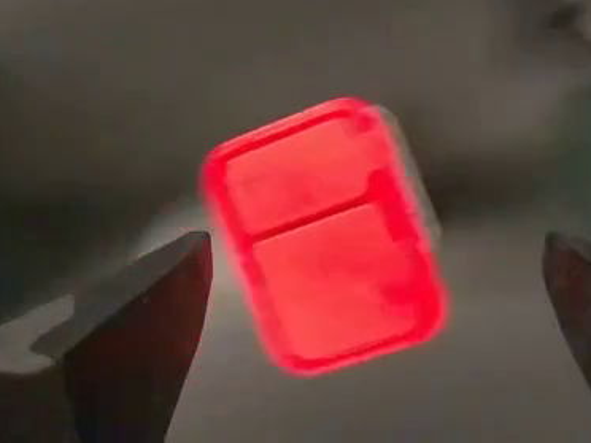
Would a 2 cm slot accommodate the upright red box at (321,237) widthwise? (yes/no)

no

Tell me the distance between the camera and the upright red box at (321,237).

around 13.1 cm

